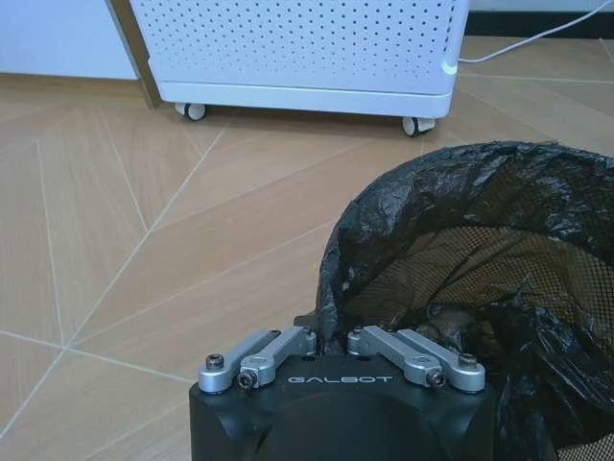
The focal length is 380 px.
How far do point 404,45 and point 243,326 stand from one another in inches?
18.51

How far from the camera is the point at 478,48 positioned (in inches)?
36.65

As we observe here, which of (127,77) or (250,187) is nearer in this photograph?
(250,187)

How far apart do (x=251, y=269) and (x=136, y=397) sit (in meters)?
0.205

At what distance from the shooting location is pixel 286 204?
2.000 ft

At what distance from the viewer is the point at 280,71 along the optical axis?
64.5 centimetres

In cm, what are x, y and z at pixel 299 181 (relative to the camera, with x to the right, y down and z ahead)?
(-1.3, -9.4, 64.4)

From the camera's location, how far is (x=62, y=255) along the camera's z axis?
56.2 centimetres

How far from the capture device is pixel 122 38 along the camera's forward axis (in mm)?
714

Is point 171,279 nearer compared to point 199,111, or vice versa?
point 171,279

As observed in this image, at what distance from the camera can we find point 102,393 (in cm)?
41.8

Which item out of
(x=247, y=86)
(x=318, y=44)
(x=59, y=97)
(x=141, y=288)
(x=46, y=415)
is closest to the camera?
(x=46, y=415)

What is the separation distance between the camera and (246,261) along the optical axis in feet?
1.759

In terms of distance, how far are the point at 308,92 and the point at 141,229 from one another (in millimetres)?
362

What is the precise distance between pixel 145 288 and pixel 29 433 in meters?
0.194

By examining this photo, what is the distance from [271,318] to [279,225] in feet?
0.524

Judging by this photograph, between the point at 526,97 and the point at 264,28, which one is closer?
the point at 264,28

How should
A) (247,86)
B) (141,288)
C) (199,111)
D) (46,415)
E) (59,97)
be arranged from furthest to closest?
(59,97)
(199,111)
(247,86)
(141,288)
(46,415)

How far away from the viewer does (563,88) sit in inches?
31.01

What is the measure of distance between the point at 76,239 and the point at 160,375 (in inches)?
11.48

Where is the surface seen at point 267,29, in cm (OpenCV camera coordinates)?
(-6.4, -33.2, 59.7)

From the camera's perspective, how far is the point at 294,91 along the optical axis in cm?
66.6

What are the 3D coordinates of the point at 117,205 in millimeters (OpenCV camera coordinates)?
(-319, -55, 631)
